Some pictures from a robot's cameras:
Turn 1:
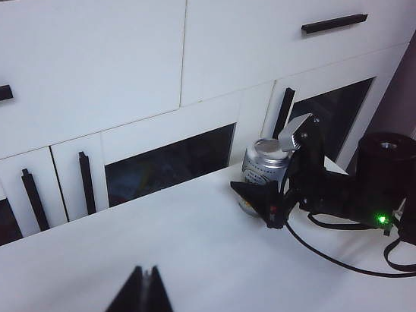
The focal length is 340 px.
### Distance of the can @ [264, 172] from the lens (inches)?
I'd say 18.4 in.

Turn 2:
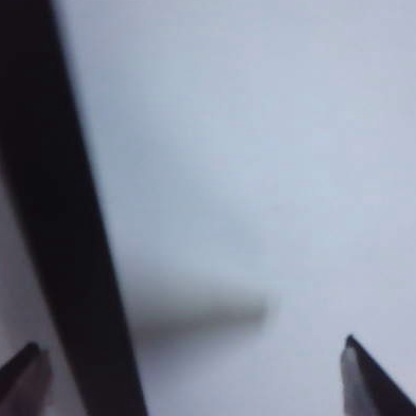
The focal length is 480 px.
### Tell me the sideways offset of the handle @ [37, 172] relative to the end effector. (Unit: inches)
About 1.1 in left, I think.

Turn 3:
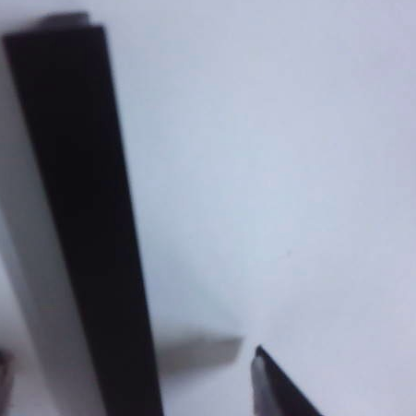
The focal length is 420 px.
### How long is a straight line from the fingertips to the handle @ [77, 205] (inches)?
roughly 1.5 in

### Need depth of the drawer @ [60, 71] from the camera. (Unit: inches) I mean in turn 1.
I'd say 16.0 in.

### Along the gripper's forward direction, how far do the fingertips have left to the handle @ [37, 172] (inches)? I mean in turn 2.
The handle @ [37, 172]: 0.5 in.

